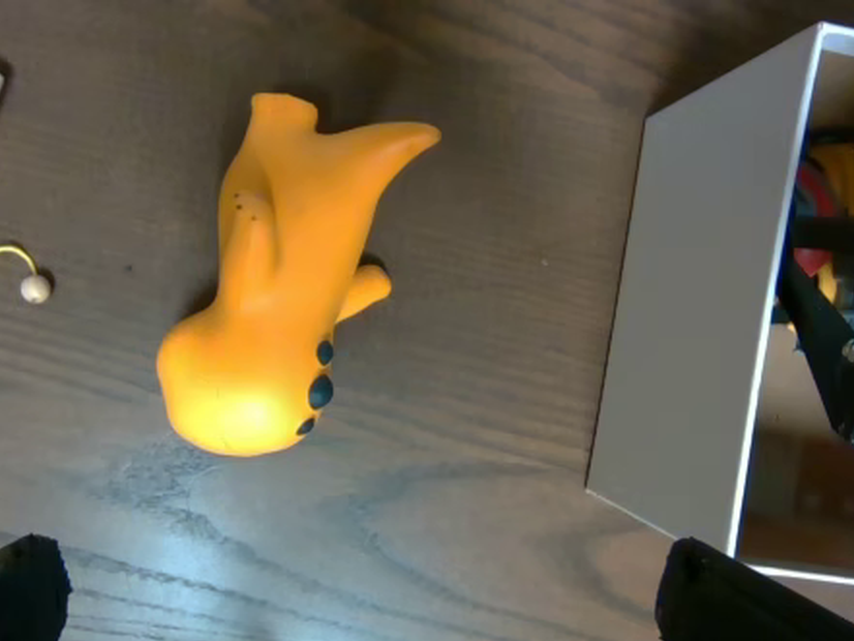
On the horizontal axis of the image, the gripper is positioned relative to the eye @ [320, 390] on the right.
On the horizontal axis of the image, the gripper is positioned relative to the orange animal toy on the right.
